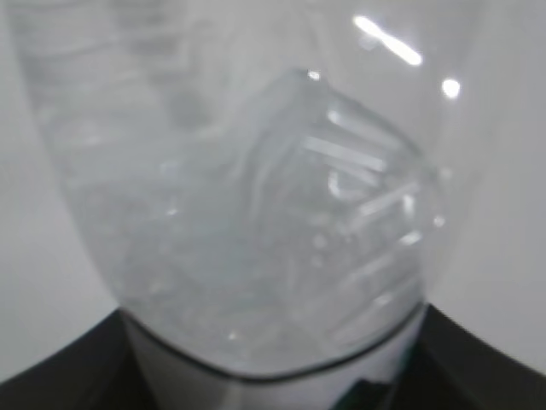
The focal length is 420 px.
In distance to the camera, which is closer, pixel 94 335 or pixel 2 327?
pixel 94 335

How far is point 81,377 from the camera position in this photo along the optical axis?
0.218 ft

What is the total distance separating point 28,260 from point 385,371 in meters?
0.238

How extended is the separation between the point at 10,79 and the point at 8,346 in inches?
6.58

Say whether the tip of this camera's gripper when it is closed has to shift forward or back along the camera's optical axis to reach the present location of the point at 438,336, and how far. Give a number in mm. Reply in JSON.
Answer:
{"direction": "back", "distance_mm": 42}

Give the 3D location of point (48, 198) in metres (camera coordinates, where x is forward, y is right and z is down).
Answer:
(0.281, -0.151, 0.006)

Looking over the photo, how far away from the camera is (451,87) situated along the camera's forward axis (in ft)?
1.213

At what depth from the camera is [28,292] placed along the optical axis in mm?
252

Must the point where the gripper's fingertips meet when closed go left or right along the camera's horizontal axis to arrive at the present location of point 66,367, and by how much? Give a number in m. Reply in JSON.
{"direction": "left", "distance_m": 0.033}

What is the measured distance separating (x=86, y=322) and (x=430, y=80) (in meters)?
0.333

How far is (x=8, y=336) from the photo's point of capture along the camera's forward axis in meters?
0.235

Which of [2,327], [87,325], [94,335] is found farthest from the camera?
[87,325]

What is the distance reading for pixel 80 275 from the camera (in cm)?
29.0

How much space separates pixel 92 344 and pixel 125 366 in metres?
0.011

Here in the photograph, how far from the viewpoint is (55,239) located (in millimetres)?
278

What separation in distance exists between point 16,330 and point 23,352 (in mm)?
13

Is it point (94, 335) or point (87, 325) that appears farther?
point (87, 325)

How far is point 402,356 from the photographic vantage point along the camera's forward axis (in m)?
0.084

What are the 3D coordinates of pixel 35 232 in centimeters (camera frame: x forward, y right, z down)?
(26.6, -15.1, 2.7)

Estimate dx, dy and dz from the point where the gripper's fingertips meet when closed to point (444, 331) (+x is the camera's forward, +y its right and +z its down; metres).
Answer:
(-0.040, 0.034, 0.002)

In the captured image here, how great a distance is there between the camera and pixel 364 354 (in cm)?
11.0

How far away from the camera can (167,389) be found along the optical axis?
9.6 cm

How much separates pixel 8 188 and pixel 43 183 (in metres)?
0.026

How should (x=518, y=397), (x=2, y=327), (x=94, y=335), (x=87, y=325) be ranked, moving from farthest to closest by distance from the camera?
(x=87, y=325) → (x=2, y=327) → (x=94, y=335) → (x=518, y=397)

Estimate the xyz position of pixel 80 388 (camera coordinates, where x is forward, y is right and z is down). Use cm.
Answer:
(6.3, -2.9, 3.0)

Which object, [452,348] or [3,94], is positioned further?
[3,94]

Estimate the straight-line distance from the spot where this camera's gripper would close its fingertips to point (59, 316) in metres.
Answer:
0.207
